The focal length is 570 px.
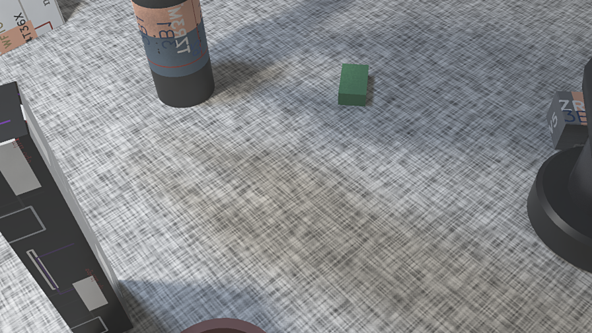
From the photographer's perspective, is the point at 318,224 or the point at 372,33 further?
the point at 372,33

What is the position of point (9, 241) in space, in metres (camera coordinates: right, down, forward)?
(-0.154, 0.040, 0.308)

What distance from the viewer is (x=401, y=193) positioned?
0.494 metres

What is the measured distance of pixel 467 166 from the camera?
51.1 centimetres

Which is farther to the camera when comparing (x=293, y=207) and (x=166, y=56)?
(x=166, y=56)

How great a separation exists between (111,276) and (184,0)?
0.242 m

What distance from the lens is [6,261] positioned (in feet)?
1.512

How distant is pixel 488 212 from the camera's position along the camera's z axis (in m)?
0.477

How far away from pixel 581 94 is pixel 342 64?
0.742 feet

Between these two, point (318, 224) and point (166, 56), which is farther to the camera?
point (166, 56)

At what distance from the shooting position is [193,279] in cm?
44.4

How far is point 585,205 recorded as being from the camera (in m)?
0.427

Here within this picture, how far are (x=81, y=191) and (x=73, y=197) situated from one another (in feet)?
0.534

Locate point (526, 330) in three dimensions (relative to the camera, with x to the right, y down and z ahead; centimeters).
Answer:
(16.4, 11.7, 40.7)

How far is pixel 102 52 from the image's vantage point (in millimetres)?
644

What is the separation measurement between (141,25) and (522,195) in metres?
0.366

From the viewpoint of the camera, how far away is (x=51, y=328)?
421mm

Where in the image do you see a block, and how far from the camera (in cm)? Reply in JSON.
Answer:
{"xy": [353, 84], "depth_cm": 56.9}
